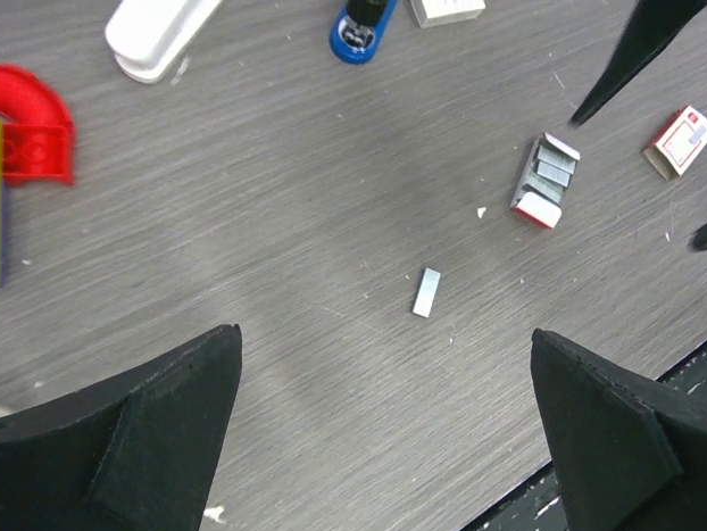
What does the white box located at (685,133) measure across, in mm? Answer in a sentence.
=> Measured across, the white box located at (685,133) comes to 41 mm.
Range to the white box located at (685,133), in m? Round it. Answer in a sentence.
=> In camera coordinates, the white box located at (685,133) has a depth of 0.44 m.
